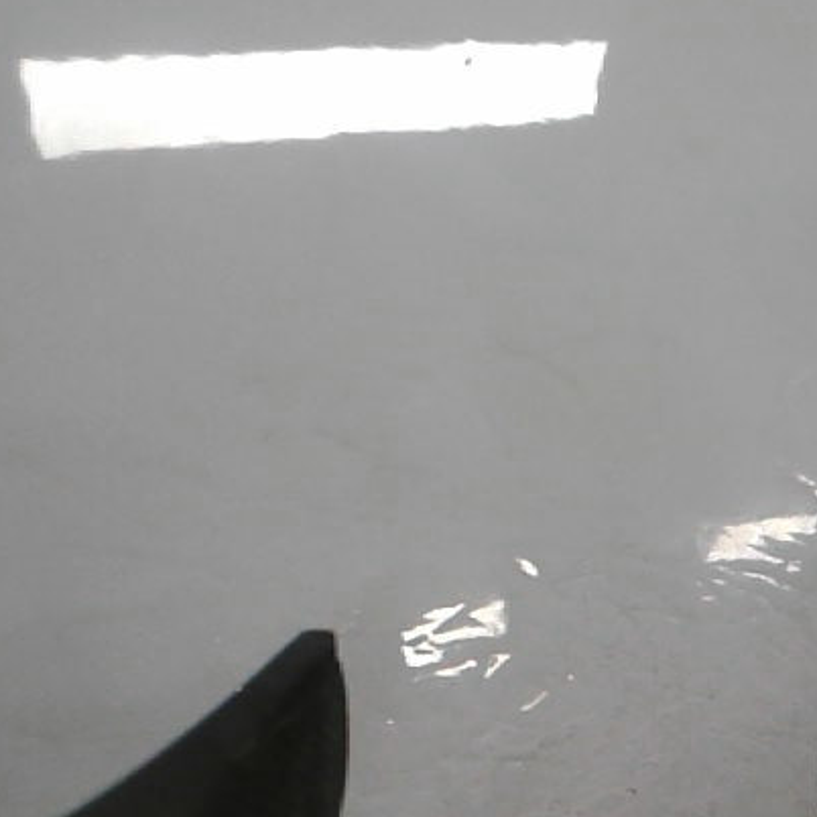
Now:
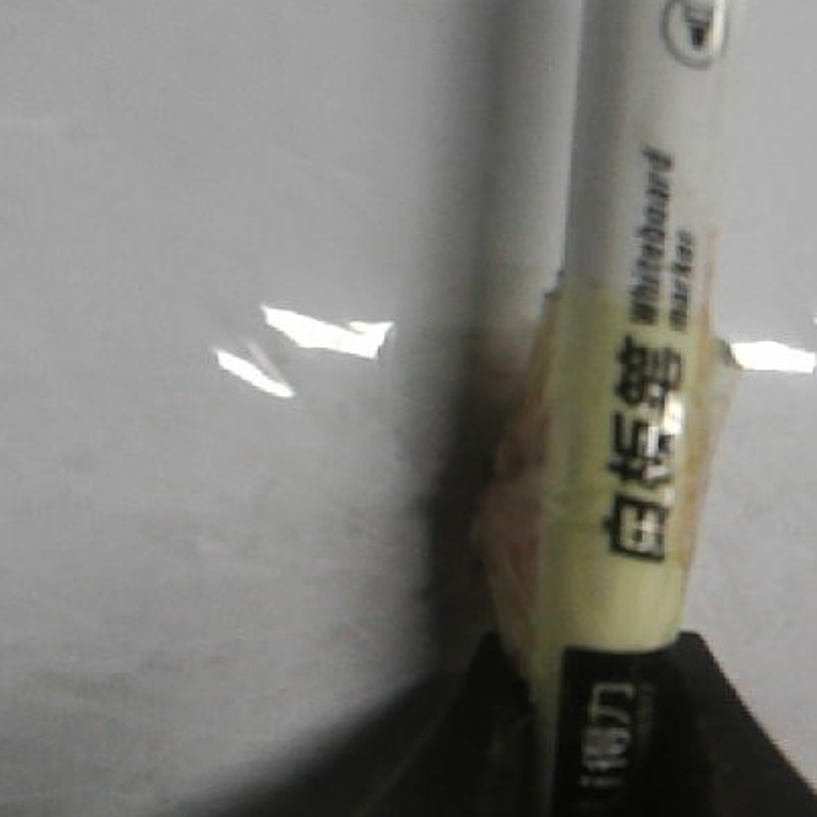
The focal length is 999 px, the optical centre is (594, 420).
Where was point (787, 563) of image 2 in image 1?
out of view
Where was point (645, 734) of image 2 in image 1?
on the gripper
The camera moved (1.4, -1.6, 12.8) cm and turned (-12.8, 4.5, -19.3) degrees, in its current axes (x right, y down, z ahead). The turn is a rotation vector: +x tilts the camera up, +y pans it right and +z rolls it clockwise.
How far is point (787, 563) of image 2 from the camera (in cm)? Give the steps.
Match in image 1: out of view, so can't triangulate
Estimated depth ≈ 14.8 cm
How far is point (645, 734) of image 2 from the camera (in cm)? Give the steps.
Match in image 1: it moves with the camera, so can't triangulate
Estimated depth ≈ 9.1 cm
